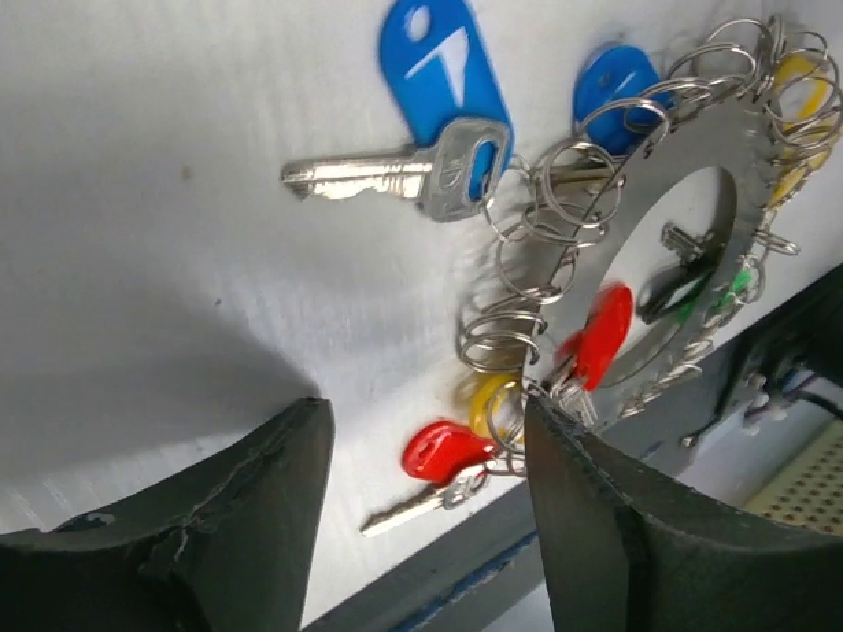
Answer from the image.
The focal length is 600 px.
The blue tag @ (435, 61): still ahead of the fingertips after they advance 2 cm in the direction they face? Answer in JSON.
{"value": true}

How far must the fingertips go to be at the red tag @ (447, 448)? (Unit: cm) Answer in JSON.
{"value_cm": 5.6}

